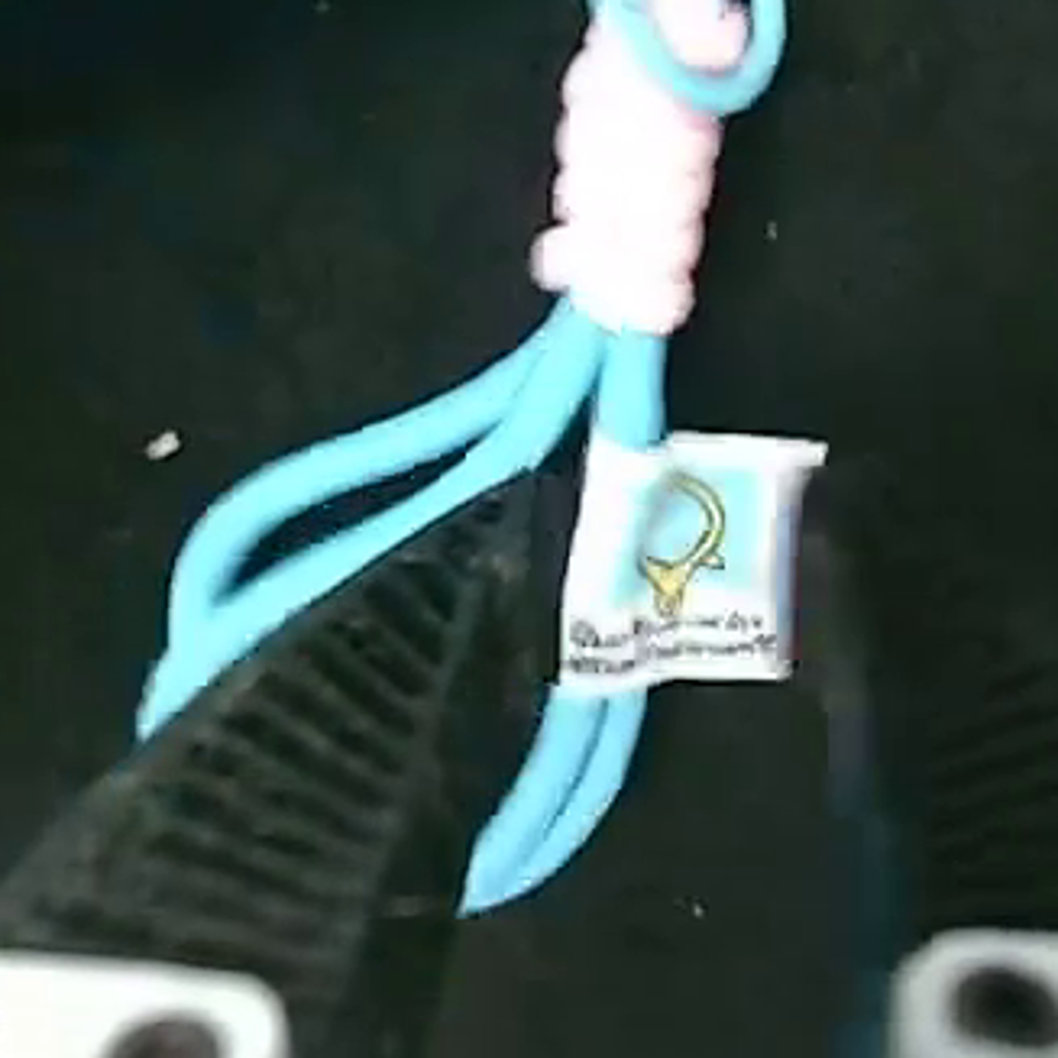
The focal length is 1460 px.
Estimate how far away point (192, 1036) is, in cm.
7.4
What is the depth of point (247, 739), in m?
0.099
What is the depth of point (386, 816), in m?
0.094
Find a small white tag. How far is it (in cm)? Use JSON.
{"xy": [684, 541], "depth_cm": 15.5}
